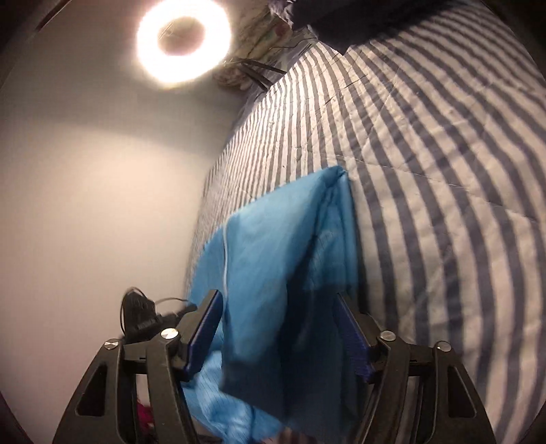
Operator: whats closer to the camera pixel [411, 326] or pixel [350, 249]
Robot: pixel [411, 326]
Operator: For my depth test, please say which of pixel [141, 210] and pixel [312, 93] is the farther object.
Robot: pixel [141, 210]
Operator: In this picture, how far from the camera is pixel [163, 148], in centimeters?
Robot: 70.3 cm
